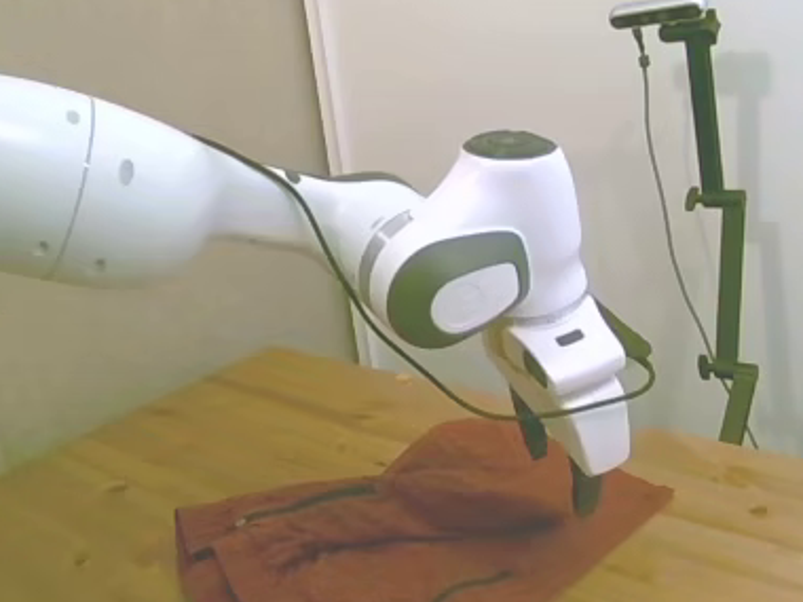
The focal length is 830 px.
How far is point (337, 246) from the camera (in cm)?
64.1
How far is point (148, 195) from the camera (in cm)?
44.3
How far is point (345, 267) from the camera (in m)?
0.63
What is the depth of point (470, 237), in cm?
57.0
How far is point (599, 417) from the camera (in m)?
0.62
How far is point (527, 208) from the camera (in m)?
0.59
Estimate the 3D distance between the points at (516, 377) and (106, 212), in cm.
42.1
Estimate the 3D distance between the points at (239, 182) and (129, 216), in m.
0.15
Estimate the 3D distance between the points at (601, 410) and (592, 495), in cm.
13.3
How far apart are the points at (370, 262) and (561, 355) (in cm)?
15.9
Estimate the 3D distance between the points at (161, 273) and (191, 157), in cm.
6.8
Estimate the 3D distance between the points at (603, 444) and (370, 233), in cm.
23.6
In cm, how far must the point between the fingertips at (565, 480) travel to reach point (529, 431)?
5.4
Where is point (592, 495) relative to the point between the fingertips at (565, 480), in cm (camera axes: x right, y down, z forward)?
1.2, -0.3, -5.8
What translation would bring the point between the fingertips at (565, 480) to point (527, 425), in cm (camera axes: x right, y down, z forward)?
-3.3, -4.7, 1.7
